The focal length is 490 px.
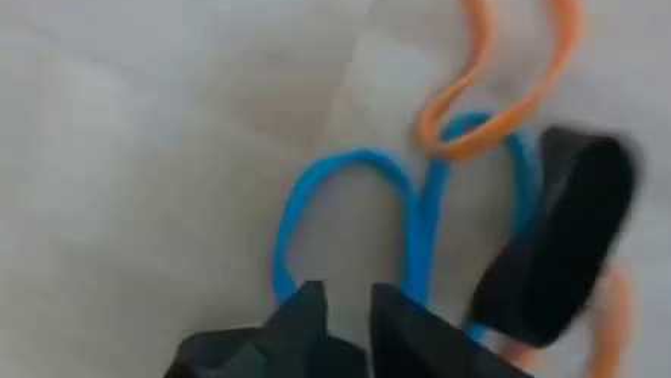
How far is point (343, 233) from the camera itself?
133 mm

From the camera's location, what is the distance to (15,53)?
117 mm

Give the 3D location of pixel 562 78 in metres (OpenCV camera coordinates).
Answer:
(0.057, -0.028, 0.129)

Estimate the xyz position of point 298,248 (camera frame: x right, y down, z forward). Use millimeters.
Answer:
(-10, 16, 133)

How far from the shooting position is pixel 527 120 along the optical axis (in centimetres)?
12.9

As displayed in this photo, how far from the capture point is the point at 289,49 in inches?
4.83

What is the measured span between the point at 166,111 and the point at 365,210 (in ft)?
0.19

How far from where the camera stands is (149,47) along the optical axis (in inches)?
4.71

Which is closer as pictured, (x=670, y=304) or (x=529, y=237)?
(x=529, y=237)

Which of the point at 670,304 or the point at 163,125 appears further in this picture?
the point at 670,304

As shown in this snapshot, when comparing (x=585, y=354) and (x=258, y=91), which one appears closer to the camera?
(x=258, y=91)

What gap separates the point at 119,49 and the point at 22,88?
0.03 meters

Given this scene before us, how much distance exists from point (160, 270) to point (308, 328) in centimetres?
6.8

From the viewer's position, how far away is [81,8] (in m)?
0.12

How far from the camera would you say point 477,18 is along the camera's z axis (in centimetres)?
12.5

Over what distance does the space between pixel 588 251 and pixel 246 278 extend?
8.6 cm

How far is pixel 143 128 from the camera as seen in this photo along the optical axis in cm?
12.3

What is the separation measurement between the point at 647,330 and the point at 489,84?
0.09 m

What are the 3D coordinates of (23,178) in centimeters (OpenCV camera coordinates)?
(-8.1, -0.3, 12.3)

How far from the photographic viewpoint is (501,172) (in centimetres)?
13.3

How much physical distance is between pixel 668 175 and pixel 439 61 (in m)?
0.07
